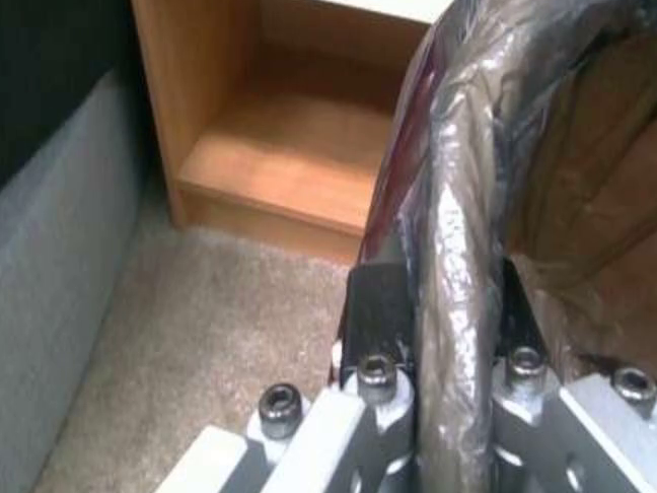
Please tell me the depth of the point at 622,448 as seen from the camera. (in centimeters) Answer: Approx. 7.3 cm
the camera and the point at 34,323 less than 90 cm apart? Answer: Yes
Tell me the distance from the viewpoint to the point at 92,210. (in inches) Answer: Approx. 21.6 in
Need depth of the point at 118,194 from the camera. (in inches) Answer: Approx. 23.7 in
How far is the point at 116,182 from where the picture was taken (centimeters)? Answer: Approx. 59.5 cm
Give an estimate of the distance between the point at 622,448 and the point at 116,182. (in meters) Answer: Approx. 0.601 m
